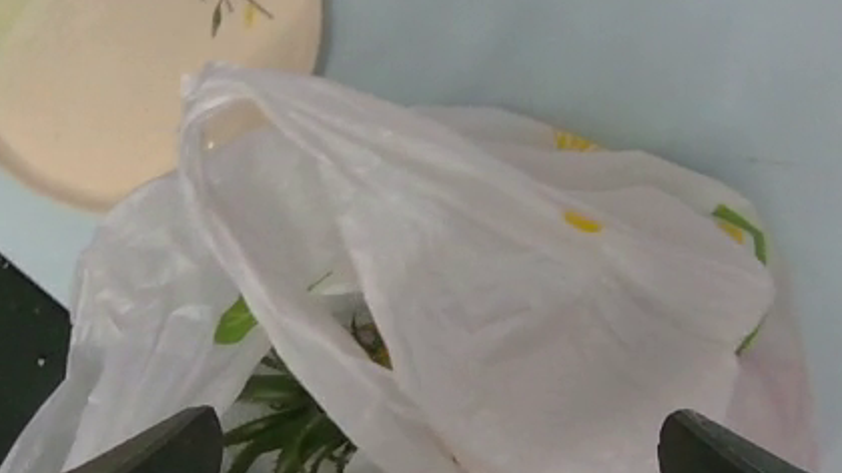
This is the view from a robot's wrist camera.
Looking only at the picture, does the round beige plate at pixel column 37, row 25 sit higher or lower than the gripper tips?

higher

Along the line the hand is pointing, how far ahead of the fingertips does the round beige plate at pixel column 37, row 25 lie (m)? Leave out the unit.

0.296

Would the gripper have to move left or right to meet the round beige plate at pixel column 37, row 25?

left

